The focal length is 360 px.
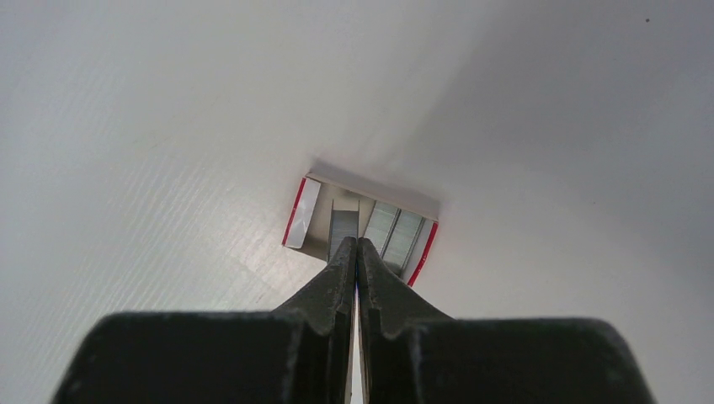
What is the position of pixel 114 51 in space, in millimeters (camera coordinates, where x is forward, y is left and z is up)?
(169, 116, 71)

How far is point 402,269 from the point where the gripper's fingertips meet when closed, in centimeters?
4.1

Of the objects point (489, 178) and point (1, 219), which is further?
point (1, 219)

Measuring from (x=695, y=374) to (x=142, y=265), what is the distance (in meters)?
0.303

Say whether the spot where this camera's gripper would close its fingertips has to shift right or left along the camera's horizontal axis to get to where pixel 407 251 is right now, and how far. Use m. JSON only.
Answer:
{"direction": "right", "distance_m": 0.025}

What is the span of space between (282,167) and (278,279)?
6.1cm

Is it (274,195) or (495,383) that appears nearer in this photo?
(495,383)

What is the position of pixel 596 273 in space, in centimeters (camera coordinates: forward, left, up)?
(17.9, -11.8, -3.6)

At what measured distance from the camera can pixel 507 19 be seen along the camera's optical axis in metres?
0.151

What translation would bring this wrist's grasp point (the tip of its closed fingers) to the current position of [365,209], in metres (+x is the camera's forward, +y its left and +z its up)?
(0.029, -0.005, 0.013)

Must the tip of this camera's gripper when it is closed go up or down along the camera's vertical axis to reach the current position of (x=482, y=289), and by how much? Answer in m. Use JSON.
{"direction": "down", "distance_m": 0.028}

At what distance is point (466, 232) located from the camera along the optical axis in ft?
0.586

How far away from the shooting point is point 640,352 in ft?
0.618

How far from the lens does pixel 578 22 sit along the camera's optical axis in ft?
0.488

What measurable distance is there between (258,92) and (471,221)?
0.119 metres

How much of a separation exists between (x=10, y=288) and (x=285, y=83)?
20.8 cm

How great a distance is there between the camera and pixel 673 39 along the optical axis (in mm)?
148

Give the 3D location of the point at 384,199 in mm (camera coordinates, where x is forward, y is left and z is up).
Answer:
(175, -12, 2)

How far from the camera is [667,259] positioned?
0.173m

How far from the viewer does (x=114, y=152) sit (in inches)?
7.21

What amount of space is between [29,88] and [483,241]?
237 mm

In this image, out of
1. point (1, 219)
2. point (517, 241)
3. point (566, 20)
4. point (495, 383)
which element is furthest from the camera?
point (1, 219)

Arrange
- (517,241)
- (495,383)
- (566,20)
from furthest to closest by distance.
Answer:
(517,241), (566,20), (495,383)

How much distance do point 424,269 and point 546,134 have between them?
0.283 feet

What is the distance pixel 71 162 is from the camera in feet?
0.613

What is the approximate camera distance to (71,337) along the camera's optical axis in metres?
0.220

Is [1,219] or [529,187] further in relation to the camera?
[1,219]
